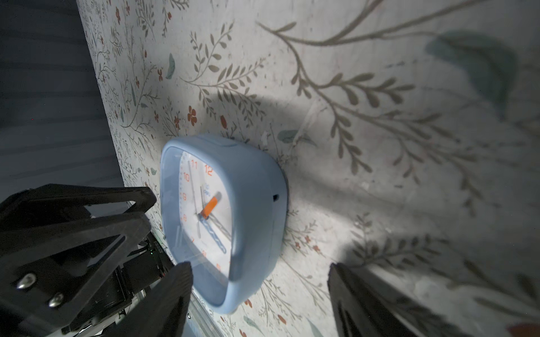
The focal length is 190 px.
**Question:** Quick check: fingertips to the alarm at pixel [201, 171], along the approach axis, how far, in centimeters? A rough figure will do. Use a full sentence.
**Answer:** The approach-axis offset between the TCP and the alarm at pixel [201, 171] is 7cm.

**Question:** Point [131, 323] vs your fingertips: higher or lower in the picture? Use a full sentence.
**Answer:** In the picture, point [131, 323] appears lower than the fingertips.

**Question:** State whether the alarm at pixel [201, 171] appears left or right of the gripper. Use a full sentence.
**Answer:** The side of the gripper that the alarm at pixel [201, 171] is on is the left.

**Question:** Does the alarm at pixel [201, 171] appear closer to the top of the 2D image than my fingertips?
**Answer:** Yes.

